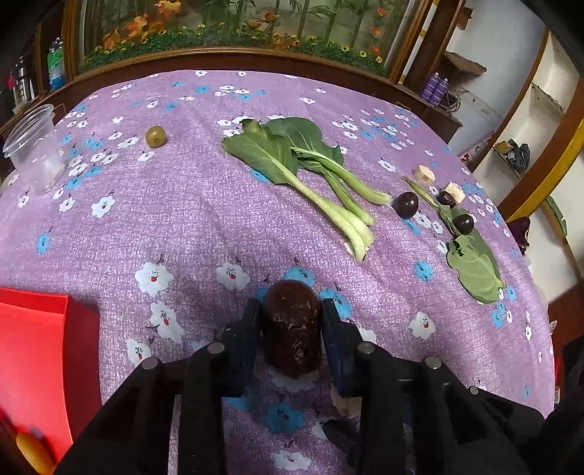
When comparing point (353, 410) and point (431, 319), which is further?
point (431, 319)

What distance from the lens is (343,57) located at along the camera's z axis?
0.855 m

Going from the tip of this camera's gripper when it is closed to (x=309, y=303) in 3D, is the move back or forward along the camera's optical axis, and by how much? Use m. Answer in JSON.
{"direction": "back", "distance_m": 0.022}

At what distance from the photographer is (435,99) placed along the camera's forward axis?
934 mm

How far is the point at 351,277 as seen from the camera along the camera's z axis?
0.479 feet

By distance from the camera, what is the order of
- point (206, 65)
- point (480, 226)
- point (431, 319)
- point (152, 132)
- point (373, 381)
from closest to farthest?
point (373, 381) → point (431, 319) → point (152, 132) → point (480, 226) → point (206, 65)

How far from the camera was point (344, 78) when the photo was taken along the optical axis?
36.26 inches

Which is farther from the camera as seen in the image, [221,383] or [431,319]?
[431,319]

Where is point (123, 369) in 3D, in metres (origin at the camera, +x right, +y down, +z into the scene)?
(-0.095, 0.070, 0.086)

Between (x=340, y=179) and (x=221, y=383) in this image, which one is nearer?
(x=221, y=383)

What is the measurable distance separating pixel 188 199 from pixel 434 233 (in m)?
0.242

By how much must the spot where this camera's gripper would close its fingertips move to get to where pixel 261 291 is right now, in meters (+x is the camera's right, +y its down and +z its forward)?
(-0.018, -0.008, 0.003)

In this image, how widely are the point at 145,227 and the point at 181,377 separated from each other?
11.8 centimetres

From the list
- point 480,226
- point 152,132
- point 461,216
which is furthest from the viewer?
point 480,226

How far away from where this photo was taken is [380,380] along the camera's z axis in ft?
0.195

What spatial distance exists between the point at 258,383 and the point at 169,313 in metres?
0.064

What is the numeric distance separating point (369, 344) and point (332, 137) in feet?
0.852

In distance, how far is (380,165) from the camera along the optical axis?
0.255 meters

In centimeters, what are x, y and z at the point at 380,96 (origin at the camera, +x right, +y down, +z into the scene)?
(52.4, -88.1, 102.8)

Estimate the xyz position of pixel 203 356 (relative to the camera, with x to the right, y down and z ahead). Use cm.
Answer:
(-3.3, 4.1, 7.2)

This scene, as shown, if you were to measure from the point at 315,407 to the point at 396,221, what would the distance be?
0.169 meters

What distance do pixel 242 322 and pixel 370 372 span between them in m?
0.060

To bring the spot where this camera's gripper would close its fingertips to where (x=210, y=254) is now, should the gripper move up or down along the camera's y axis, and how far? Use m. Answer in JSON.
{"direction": "up", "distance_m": 0.029}

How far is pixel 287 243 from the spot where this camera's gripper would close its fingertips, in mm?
43

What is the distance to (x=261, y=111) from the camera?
27.1 centimetres

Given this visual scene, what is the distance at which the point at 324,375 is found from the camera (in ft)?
0.369

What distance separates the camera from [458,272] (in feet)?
0.610
